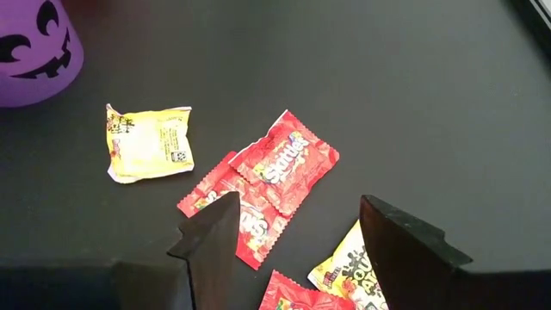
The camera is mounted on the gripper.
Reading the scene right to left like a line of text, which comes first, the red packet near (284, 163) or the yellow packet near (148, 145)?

the red packet

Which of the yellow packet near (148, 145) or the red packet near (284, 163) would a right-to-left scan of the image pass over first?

the red packet

